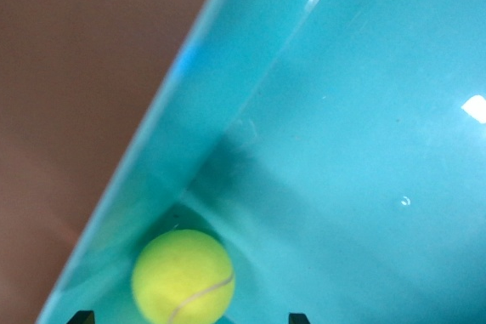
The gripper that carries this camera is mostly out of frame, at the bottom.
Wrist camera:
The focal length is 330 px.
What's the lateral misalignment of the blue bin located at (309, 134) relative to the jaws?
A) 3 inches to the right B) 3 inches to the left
A)
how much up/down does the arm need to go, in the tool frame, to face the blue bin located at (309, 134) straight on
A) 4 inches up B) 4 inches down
A)
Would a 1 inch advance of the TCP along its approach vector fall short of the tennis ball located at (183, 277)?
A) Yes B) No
A)
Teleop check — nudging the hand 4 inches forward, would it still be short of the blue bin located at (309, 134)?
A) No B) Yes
A)
